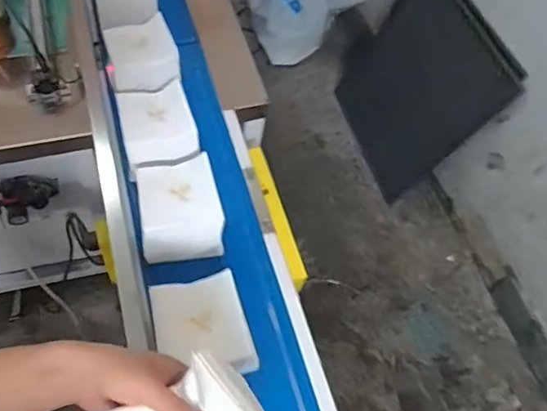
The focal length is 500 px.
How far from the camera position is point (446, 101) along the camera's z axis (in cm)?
169.7

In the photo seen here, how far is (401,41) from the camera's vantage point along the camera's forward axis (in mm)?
1858

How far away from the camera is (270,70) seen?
217.5 centimetres

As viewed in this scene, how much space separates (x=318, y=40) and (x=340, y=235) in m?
0.820

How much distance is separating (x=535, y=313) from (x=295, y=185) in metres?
0.791

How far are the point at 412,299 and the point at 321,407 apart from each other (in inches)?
38.83

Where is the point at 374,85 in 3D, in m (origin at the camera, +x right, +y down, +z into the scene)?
(0.353, -0.436, 1.938)

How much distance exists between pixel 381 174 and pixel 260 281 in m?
1.146

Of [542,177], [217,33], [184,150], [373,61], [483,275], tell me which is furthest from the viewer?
[373,61]

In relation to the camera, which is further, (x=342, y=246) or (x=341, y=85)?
(x=341, y=85)

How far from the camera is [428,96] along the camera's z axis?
69.16 inches

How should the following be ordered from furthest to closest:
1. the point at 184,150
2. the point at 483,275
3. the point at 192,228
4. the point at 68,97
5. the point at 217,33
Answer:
the point at 483,275 > the point at 217,33 > the point at 68,97 > the point at 184,150 > the point at 192,228

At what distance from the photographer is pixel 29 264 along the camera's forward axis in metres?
1.340

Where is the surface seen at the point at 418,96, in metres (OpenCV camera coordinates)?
(0.464, -0.359, 1.788)

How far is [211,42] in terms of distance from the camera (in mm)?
1162

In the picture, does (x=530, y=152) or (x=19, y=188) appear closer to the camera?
(x=19, y=188)

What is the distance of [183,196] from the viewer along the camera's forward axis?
0.729 metres

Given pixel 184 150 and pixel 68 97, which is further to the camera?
pixel 68 97

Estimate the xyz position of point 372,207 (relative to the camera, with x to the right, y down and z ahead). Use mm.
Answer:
(325, 9, 1809)

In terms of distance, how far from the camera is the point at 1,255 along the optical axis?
1.300 metres

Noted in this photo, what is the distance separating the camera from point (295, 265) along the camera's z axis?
33.10 inches

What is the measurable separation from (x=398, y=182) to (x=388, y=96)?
32.0 cm

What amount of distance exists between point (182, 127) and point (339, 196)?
42.99 inches
